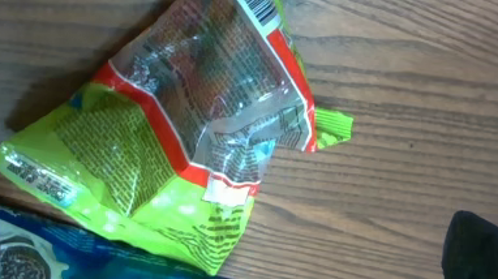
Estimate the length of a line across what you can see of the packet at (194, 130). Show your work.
Actual size: about 10.8 cm
Opposite edges: (121, 50), (254, 196)
Apparent size = sqrt((254 - 121)^2 + (196 - 50)^2) = 197 px
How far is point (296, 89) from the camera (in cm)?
18.8
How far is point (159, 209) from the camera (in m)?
0.204
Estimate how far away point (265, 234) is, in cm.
27.3
